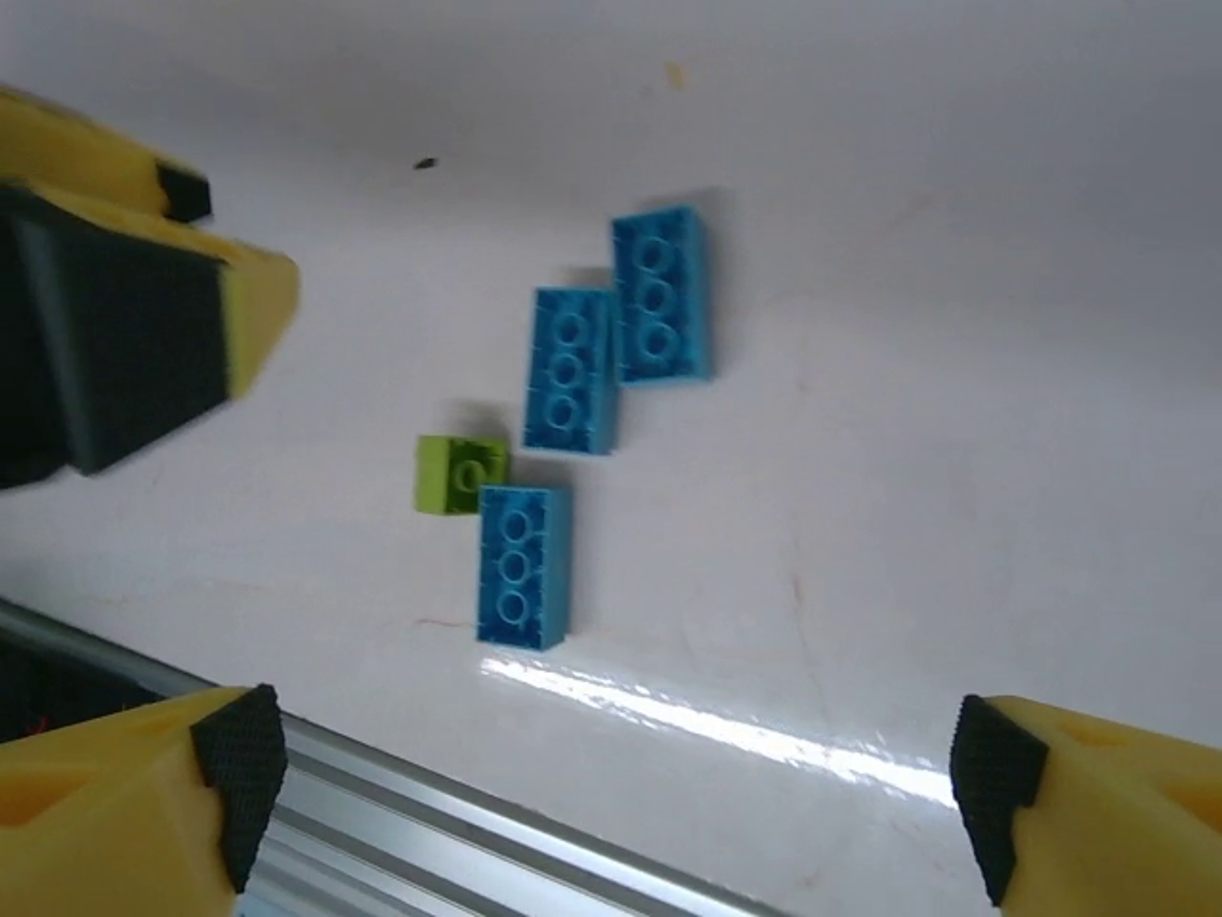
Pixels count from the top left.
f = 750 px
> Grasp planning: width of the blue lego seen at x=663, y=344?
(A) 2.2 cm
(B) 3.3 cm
B
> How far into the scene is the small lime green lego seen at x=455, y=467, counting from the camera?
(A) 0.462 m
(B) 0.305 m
B
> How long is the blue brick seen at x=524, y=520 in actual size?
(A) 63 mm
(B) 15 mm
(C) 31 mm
A
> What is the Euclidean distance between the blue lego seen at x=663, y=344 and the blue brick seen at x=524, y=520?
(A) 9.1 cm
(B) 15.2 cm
A
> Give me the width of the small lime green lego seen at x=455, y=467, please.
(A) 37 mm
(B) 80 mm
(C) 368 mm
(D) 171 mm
A
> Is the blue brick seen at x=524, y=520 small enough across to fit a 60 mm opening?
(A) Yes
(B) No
A
